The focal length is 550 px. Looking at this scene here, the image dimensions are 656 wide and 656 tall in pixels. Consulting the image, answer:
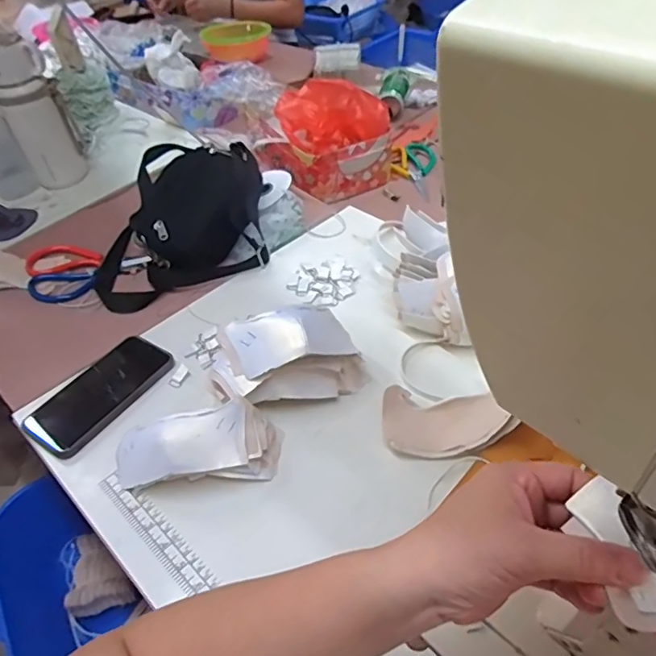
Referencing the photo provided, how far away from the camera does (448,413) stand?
54.2cm

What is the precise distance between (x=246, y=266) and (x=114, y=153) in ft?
1.386

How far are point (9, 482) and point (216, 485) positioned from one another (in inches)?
44.31

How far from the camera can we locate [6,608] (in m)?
1.094

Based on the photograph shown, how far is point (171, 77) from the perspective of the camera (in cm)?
118.4

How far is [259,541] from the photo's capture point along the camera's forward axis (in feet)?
1.606

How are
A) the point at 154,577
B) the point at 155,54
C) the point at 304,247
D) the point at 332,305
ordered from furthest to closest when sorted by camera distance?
the point at 155,54
the point at 304,247
the point at 332,305
the point at 154,577

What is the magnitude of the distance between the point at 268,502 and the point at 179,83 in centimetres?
101.1

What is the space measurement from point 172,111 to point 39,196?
1.381 ft

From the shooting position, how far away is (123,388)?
0.603 meters

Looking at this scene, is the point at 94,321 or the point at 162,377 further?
the point at 94,321

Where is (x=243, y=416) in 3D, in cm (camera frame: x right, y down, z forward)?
(-7.8, 8.2, 51.4)

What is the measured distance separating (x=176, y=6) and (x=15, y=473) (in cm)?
145.9

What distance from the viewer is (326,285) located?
708mm

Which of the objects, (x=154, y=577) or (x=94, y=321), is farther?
(x=94, y=321)

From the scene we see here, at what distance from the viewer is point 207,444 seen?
494mm

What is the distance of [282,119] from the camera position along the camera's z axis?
3.186 ft

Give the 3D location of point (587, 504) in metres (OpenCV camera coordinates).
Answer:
(0.136, 0.093, 0.290)

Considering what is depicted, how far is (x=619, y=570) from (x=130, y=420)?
472 millimetres

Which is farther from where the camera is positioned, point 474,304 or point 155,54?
point 155,54

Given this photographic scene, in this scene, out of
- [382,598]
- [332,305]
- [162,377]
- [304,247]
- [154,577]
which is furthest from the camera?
[304,247]

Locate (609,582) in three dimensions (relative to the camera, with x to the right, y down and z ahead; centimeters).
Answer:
(13.3, 12.0, 26.1)

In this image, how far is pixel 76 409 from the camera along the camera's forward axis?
584 mm
